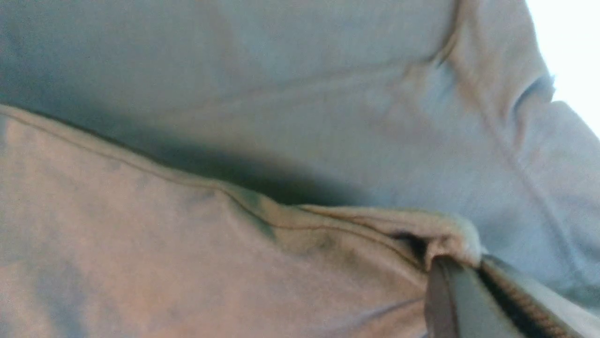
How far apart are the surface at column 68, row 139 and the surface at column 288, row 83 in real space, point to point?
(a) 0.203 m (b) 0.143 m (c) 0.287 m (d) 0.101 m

d

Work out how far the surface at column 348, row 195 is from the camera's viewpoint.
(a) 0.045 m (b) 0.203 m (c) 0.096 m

b

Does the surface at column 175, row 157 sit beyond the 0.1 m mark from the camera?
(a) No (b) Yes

b

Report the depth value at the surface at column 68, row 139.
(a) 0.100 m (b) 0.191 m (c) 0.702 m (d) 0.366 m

b

